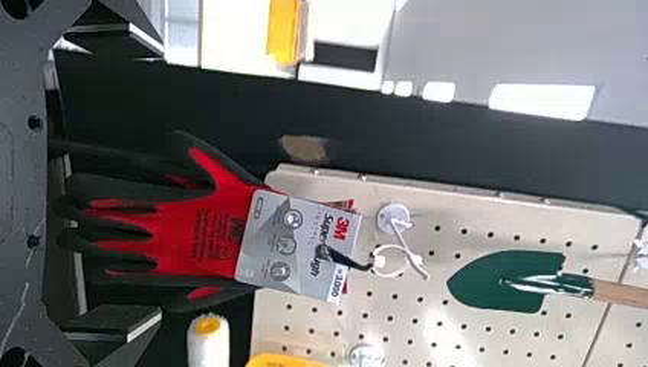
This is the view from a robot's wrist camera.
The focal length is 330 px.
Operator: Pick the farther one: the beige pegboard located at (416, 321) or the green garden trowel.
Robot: beige pegboard
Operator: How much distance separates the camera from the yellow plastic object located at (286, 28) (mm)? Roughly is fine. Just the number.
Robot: 352
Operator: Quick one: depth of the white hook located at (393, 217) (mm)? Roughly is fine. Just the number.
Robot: 342
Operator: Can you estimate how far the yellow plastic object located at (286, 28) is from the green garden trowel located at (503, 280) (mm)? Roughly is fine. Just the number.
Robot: 318
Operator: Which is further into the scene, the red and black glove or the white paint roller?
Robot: white paint roller
